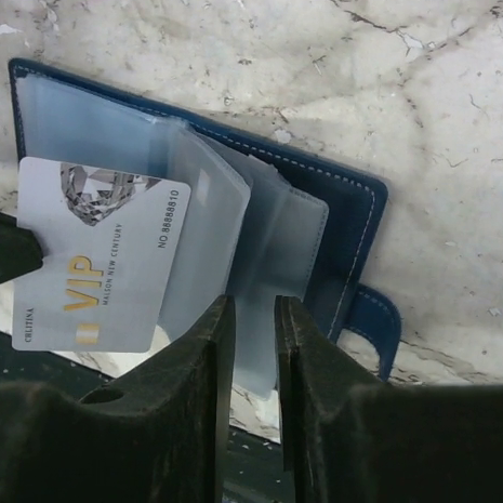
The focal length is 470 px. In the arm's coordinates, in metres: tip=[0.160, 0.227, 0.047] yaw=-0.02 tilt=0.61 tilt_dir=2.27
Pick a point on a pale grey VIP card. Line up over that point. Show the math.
Pale grey VIP card: at (104, 215)
Spot straight below the gripper: (285, 273)
Gap right in the picture ~ -0.057 m
Gap up in the picture ~ 0.022 m
Picture right, in the arm's axes = (cos(yaw), sin(yaw)) = (cos(-0.02), sin(-0.02)) = (1.000, -0.020)
Picture up, in the arm's axes = (-sin(yaw), cos(yaw)) = (0.020, 1.000)
Move = gap right * picture right + gap up * picture up = -0.057 * (1.000, -0.020) + 0.022 * (0.020, 1.000) = (-0.057, 0.023) m
Goal = tip + move = (0.160, 0.227) + (-0.057, 0.023) = (0.103, 0.250) m
Length of the move = sqrt((-0.057)**2 + 0.023**2) = 0.061 m
Lined up already (within 0.02 m)? 0.061 >= 0.02, so no
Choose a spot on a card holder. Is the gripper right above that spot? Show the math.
Card holder: at (346, 305)
Spot straight below the gripper: (285, 273)
Gap right in the picture ~ 0.020 m
Gap up in the picture ~ -0.015 m
Picture right, in the arm's axes = (cos(yaw), sin(yaw)) = (cos(-0.02), sin(-0.02)) = (1.000, -0.020)
Picture up, in the arm's axes = (-sin(yaw), cos(yaw)) = (0.020, 1.000)
Move = gap right * picture right + gap up * picture up = 0.020 * (1.000, -0.020) + (-0.015) * (0.020, 1.000) = (0.020, -0.015) m
Goal = tip + move = (0.160, 0.227) + (0.020, -0.015) = (0.180, 0.212) m
Length of the move = sqrt(0.020**2 + (-0.015)**2) = 0.025 m
Lined up (within 0.02 m)? 0.025 >= 0.02, so no
